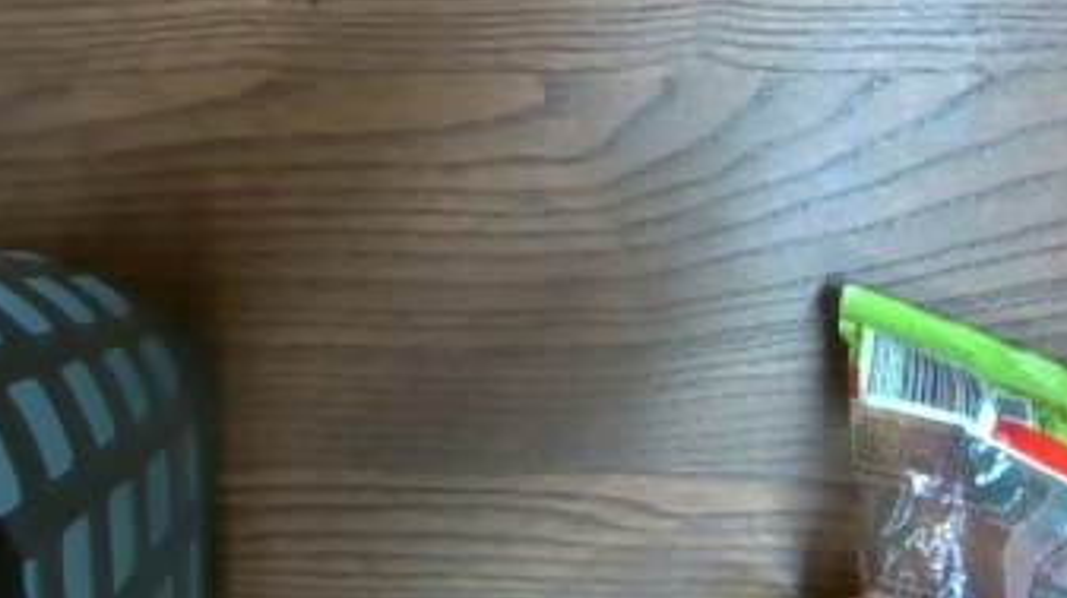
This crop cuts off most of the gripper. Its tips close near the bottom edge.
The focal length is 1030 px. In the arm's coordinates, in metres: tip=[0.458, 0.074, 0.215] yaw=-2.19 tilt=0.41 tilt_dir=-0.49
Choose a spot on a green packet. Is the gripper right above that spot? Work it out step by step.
Green packet: pixel (1021, 450)
Going straight down, the gripper lands at: (587, 287)
Error right in the image: about 0.117 m
Error up in the image: about -0.037 m
Image right, in the arm's axes = (cos(yaw), sin(yaw)) = (cos(-2.19), sin(-2.19)) = (-0.580, -0.814)
Image up, in the arm's axes = (-sin(yaw), cos(yaw)) = (0.814, -0.580)
Move = error right * image right + error up * image up = 0.117 * (-0.580, -0.814) + (-0.037) * (0.814, -0.580) = (-0.098, -0.074) m
New position = tip + move = (0.458, 0.074) + (-0.098, -0.074) = (0.360, 0.000) m
Distance to move = sqrt((-0.098)^2 + (-0.074)^2) = 0.123 m
Lined up (within 0.02 m)? 0.123 >= 0.02, so no
